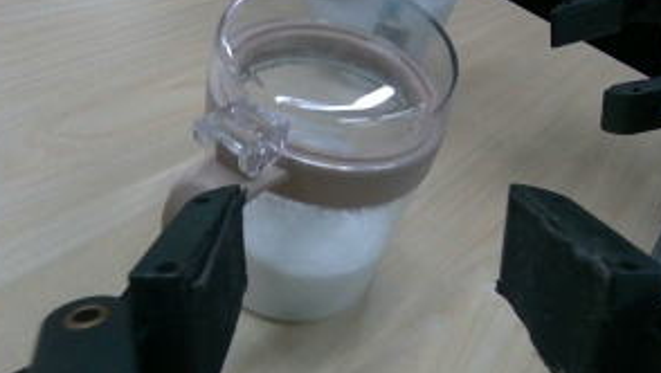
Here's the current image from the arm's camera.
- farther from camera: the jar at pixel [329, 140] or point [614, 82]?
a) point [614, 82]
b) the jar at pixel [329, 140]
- a)
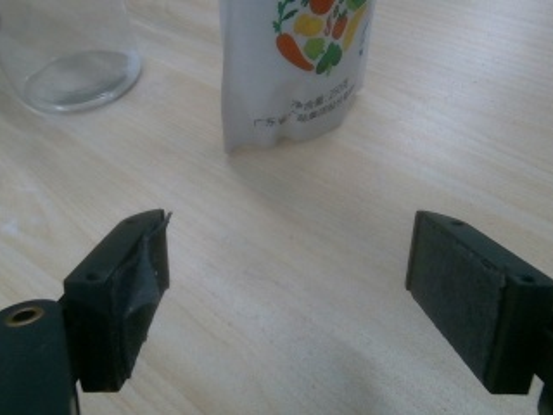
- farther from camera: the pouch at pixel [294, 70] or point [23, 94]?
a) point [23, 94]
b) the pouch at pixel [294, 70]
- a)
